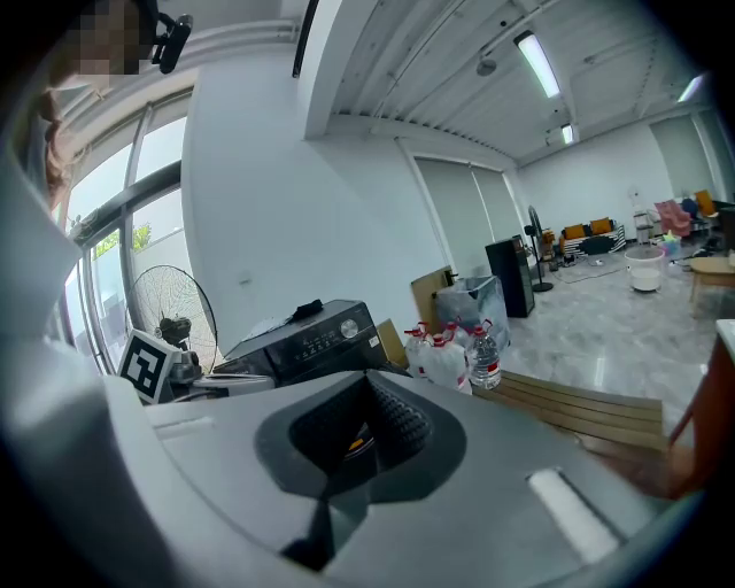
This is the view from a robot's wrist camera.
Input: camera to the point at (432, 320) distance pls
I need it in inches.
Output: 68.7 inches or so.
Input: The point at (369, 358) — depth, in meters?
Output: 0.646 meters.
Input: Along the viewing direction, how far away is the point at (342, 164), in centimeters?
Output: I'd say 147.6 centimeters.
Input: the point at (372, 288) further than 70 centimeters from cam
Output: yes
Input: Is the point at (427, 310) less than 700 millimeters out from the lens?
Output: no
